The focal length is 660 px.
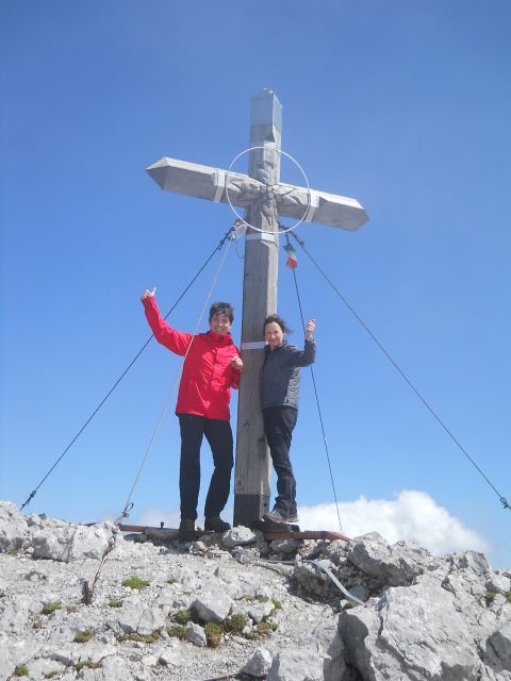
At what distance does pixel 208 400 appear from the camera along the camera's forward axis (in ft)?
25.5

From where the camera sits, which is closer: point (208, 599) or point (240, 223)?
point (208, 599)

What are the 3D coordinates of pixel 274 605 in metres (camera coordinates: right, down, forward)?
(0.15, 2.14, 5.32)

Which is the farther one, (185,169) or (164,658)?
(185,169)

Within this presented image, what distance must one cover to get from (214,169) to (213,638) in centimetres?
599

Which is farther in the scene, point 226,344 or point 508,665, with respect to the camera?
point 226,344

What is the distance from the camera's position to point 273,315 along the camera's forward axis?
8.21 meters

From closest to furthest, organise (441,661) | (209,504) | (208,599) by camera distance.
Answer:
1. (441,661)
2. (208,599)
3. (209,504)

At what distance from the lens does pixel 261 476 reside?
7934 mm

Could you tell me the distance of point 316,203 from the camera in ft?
30.2

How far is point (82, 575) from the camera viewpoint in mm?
5699

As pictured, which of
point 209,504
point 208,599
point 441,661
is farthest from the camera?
point 209,504

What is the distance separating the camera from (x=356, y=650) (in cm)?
401

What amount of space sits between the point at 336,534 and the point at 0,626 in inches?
132

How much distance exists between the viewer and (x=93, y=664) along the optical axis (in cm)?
420

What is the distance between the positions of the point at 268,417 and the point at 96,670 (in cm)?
407

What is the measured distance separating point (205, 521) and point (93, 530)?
4.82 ft

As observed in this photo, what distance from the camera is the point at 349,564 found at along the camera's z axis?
235 inches

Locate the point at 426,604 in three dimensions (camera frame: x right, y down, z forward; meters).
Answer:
(1.10, 1.71, 4.26)

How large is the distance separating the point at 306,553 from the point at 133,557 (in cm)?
176

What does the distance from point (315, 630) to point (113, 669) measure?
4.30 ft

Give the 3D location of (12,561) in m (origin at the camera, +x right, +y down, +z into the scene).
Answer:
(-2.31, 2.10, 6.27)

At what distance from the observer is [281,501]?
746cm
